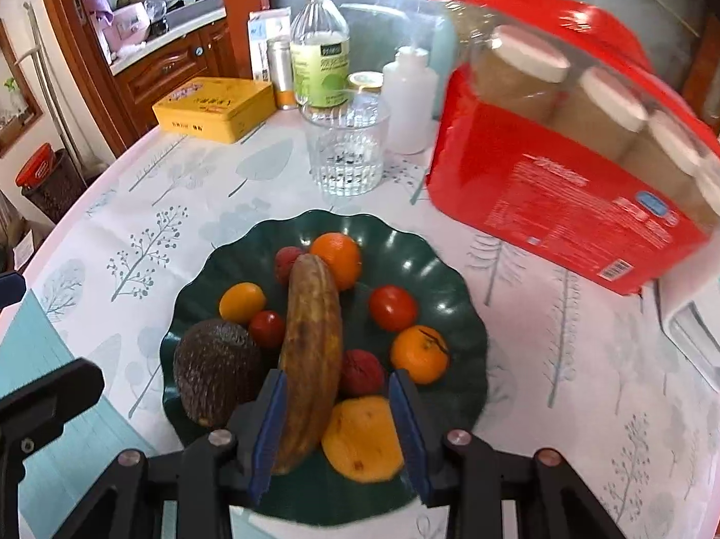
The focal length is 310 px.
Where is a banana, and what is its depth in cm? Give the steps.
Location: (311, 354)
Edge pixels: (279, 362), (342, 369)
Apparent size = sqrt((342 - 279)^2 + (369 - 362)^2) = 63 px
Physical size: about 3.6 cm
Depth = focal length * physical size / apparent size = 310 * 3.6 / 63 = 17.7 cm
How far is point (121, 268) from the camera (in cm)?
27.8
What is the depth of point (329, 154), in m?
0.269
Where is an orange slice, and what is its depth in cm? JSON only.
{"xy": [363, 438], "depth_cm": 16.0}
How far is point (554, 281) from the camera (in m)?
0.261
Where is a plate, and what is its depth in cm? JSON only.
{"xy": [438, 295], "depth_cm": 23.6}
